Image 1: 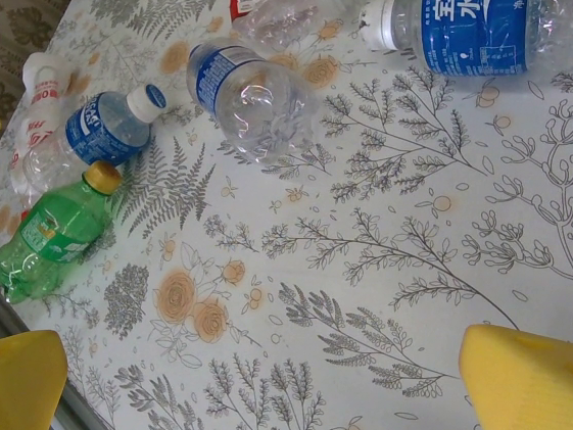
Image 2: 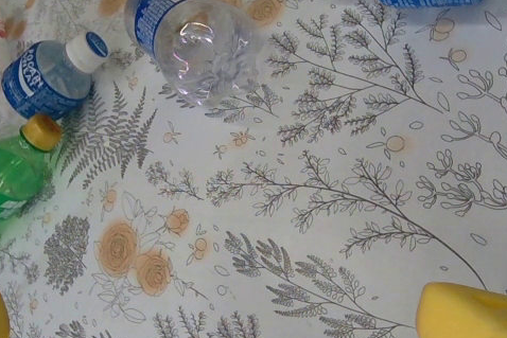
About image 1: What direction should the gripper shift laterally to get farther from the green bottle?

right

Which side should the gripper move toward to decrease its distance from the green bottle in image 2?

left

